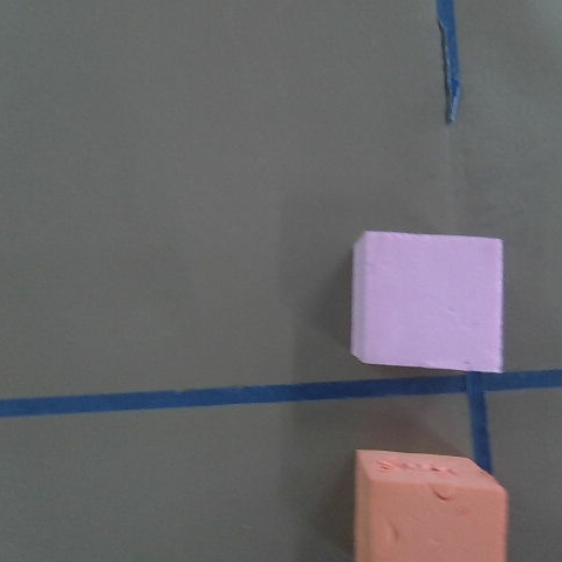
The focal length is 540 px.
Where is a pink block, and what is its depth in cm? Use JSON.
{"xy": [426, 289], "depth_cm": 24.5}
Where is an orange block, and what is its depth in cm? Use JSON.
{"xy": [426, 508], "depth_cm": 24.2}
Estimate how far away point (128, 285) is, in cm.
30.4
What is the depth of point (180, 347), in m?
0.303
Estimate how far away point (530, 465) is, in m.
0.299
